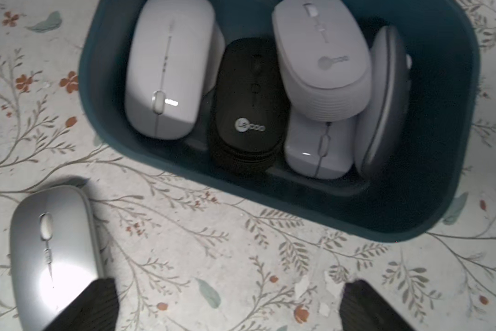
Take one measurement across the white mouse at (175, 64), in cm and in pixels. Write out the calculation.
Real size ~ 5.6 cm
Edge pixels: (129, 56), (206, 70)
Size in the image = sqrt((206 - 129)**2 + (70 - 56)**2) = 78 px
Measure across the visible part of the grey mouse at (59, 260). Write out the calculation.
Real size ~ 5.7 cm
Edge pixels: (10, 269), (98, 253)
Size in the image = sqrt((98 - 10)**2 + (269 - 253)**2) = 89 px
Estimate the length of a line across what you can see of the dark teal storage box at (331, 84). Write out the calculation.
Real size ~ 24.4 cm
Edge pixels: (99, 3), (468, 133)
Size in the image = sqrt((468 - 99)**2 + (133 - 3)**2) = 391 px
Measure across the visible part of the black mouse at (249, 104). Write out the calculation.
Real size ~ 5.6 cm
Edge pixels: (214, 98), (289, 111)
Size in the image = sqrt((289 - 214)**2 + (111 - 98)**2) = 76 px
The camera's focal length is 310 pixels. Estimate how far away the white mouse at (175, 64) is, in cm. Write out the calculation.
Distance from the camera = focal length * real size / size in the image = 310 * 5.6 / 78 = 22.3 cm
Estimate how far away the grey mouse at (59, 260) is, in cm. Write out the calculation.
Distance from the camera = focal length * real size / size in the image = 310 * 5.7 / 89 = 19.9 cm
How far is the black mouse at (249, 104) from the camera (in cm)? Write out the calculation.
Distance from the camera = focal length * real size / size in the image = 310 * 5.6 / 76 = 22.8 cm
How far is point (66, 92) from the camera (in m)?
0.245
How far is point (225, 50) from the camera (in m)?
0.238
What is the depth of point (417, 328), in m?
0.247
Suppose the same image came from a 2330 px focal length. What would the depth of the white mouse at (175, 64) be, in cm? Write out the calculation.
Distance from the camera = focal length * real size / size in the image = 2330 * 5.6 / 78 = 167.3 cm
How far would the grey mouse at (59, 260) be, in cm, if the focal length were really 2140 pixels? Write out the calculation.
Distance from the camera = focal length * real size / size in the image = 2140 * 5.7 / 89 = 137.1 cm
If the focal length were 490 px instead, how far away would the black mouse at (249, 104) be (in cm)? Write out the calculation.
Distance from the camera = focal length * real size / size in the image = 490 * 5.6 / 76 = 36.1 cm
